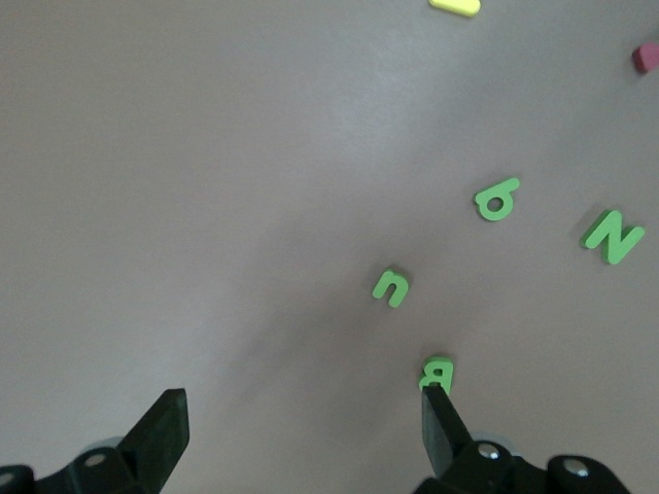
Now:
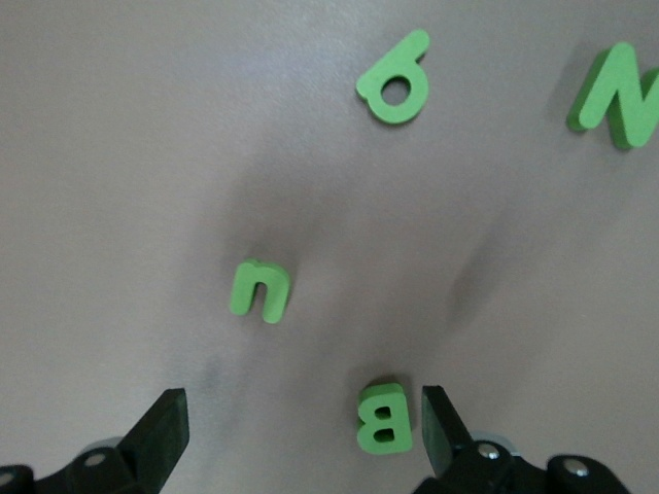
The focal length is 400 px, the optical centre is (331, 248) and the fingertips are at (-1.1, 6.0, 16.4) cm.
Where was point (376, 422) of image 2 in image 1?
[432, 377]
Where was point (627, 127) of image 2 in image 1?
[609, 253]
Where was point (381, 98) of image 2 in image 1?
[487, 206]
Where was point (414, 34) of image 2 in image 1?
[512, 179]
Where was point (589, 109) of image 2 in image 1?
[592, 238]
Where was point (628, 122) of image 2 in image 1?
[610, 251]
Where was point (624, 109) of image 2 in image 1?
[610, 243]
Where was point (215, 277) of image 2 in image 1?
[368, 273]
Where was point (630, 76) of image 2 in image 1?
[617, 228]
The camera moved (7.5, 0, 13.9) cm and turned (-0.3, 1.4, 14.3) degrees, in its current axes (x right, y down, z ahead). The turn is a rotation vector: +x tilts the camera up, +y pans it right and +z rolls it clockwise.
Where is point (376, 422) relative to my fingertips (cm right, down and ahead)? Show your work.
In image 1: (432, 377)
Lens distortion: small
Corrected for the turn = (432, 377) rotated by (0.3, -1.4, -14.3) degrees = (450, 346)
Shift in y = 346 − 422 = -76 px
Pixels from centre = 346 − 248 = 98 px
Depth = (focal length × move down − pixels from centre × move ahead) ÷ shift = (400 × 0 − 98 × 13.9) ÷ (-76) = (0 − 1362.2) ÷ (-76) = -1362.2 ÷ (-76) = 17.9 cm
Right of the camera = (x − centre x) × depth ÷ focal length = (376 − 331) × 17.9 ÷ 400 = 2.0 cm
Down from the camera = (y − centre y) × depth ÷ focal length = (422 − 248) × 17.9 ÷ 400 = 7.8 cm
From the fingertips = (right, down, depth) − fingertips = (2.0, 7.8, 17.9) − (-1.1, 6.0, 16.4) = (3.1, 1.8, 1.5) cm
Is that point where the fingertips would close? no
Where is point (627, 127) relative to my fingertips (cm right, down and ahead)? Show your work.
In image 1: (609, 253)
Lens distortion: small
Corrected for the turn = (609, 253) rotated by (0.3, -1.4, -14.3) degrees = (587, 184)
Shift in y = 184 − 127 = 57 px
Pixels from centre = 184 − 248 = -64 px
Depth = (focal length × move down − pixels from centre × move ahead) ÷ shift = (400 × 0 − (-64) × 13.9) ÷ 57 = (0 − (-889.6)) ÷ 57 = 889.6 ÷ 57 = 15.6 cm
Right of the camera ≈ 11.7 cm
Down from the camera ≈ -4.8 cm
From the fingertips = (right, down, depth) − fingertips = (11.7, -4.8, 15.6) − (-1.1, 6.0, 16.4) = (12.8, -10.8, -0.8) cm
Is that point where the fingertips would close? no
